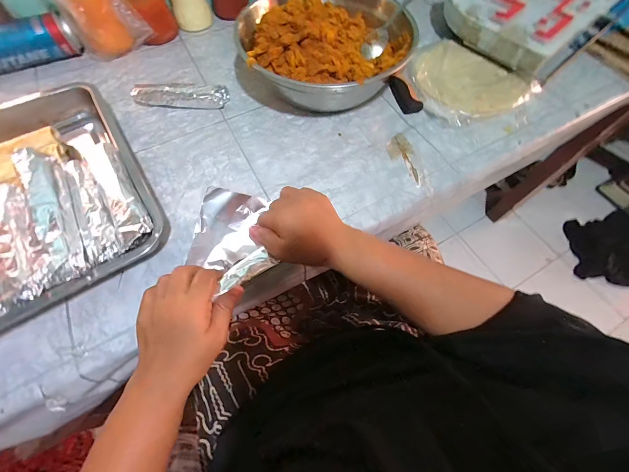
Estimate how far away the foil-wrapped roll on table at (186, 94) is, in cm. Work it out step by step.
Edge pixels: (130, 93), (229, 98)
True span ≈ 17.0 cm
Span in pixels = √((229 - 130)² + (98 - 93)²) = 99 px
Focal length ≈ 270 px
Distance = focal length · true span / span in pixels = 270 · 17.0 / 99 = 46.4 cm
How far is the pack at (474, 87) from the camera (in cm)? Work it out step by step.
Edge pixels: (414, 55), (518, 107)
True span ≈ 20.8 cm
Span in pixels = √((518 - 414)² + (107 - 55)²) = 116 px
Distance = focal length · true span / span in pixels = 270 · 20.8 / 116 = 48.4 cm
